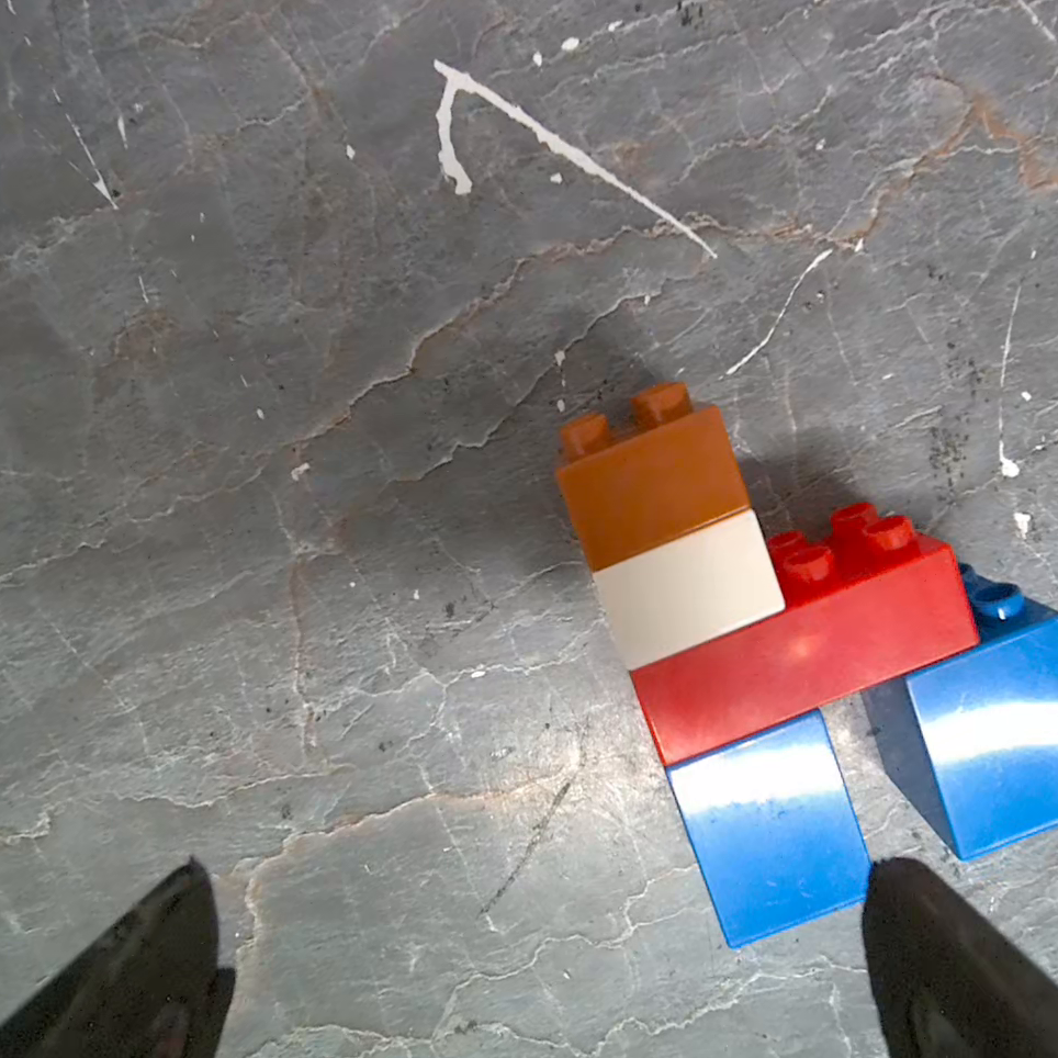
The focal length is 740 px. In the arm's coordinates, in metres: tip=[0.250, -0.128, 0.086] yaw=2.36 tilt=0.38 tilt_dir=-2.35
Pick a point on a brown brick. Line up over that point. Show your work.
Brown brick: pixel (645, 470)
Where the gripper would land: (551, 707)
Gap right in the image ~ 0.016 m
Gap up in the image ~ 0.053 m
Image right, in the arm's axes = (cos(yaw), sin(yaw)) = (cos(2.36), sin(2.36)) = (-0.710, 0.704)
Image up, in the arm's axes = (-sin(yaw), cos(yaw)) = (-0.704, -0.710)
Move = gap right * image right + gap up * image up = 0.016 * (-0.710, 0.704) + 0.053 * (-0.704, -0.710) = (-0.049, -0.026) m
Target = tip + move = (0.250, -0.128) + (-0.049, -0.026) = (0.201, -0.154) m
Distance to move = sqrt((-0.049)**2 + (-0.026)**2) = 0.055 m
Already lined up (within 0.02 m)? 0.055 >= 0.02, so no
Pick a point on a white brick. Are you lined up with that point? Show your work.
White brick: pixel (691, 585)
Where the gripper would land: (551, 707)
Gap right in the image ~ 0.026 m
Gap up in the image ~ 0.034 m
Image right, in the arm's axes = (cos(yaw), sin(yaw)) = (cos(2.36), sin(2.36)) = (-0.710, 0.704)
Image up, in the arm's axes = (-sin(yaw), cos(yaw)) = (-0.704, -0.710)
Move = gap right * image right + gap up * image up = 0.026 * (-0.710, 0.704) + 0.034 * (-0.704, -0.710) = (-0.042, -0.006) m
Target = tip + move = (0.250, -0.128) + (-0.042, -0.006) = (0.208, -0.134) m
Distance to move = sqrt((-0.042)**2 + (-0.006)**2) = 0.042 m
Lined up (within 0.02 m)? 0.042 >= 0.02, so no
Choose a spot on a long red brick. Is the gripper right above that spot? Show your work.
Long red brick: pixel (810, 656)
Where the gripper would land: (551, 707)
Gap right in the image ~ 0.047 m
Gap up in the image ~ 0.020 m
Image right, in the arm's axes = (cos(yaw), sin(yaw)) = (cos(2.36), sin(2.36)) = (-0.710, 0.704)
Image up, in the arm's axes = (-sin(yaw), cos(yaw)) = (-0.704, -0.710)
Move = gap right * image right + gap up * image up = 0.047 * (-0.710, 0.704) + 0.020 * (-0.704, -0.710) = (-0.047, 0.019) m
Target = tip + move = (0.250, -0.128) + (-0.047, 0.019) = (0.203, -0.109) m
Distance to move = sqrt((-0.047)**2 + 0.019**2) = 0.051 m
Lined up (within 0.02 m)? 0.051 >= 0.02, so no
